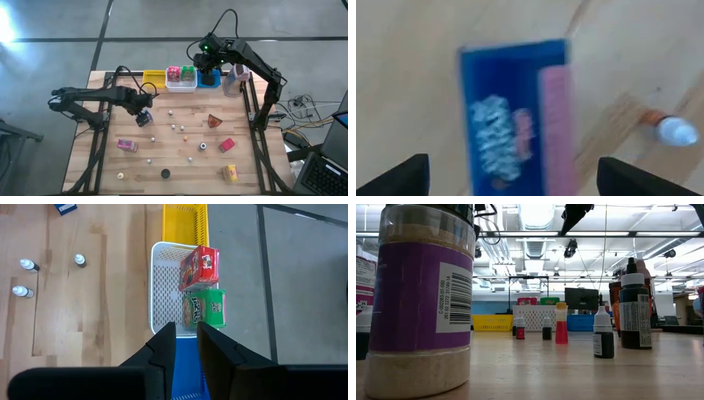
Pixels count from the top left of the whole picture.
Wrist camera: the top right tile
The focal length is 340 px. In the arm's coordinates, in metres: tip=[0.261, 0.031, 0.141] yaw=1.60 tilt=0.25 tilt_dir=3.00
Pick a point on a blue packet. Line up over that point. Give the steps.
Blue packet: pixel (519, 133)
Where the gripper would land: (509, 157)
Gap right in the picture ≈ 0.003 m
Gap up in the picture ≈ 0.009 m
Picture right, in the arm's axes = (cos(yaw), sin(yaw)) = (cos(1.60), sin(1.60)) = (-0.029, 1.000)
Picture up, in the arm's axes = (-sin(yaw), cos(yaw)) = (-1.000, -0.029)
Move = gap right × picture right + gap up × picture up = 0.003 × (-0.029, 1.000) + 0.009 × (-1.000, -0.029) = (-0.009, 0.003) m
Goal = tip + move = (0.261, 0.031) + (-0.009, 0.003) = (0.252, 0.034) m
Length of the move = √((-0.009)² + 0.003²) = 0.009 m
Lined up already (within 0.02 m)? 0.009 < 0.02, so yes
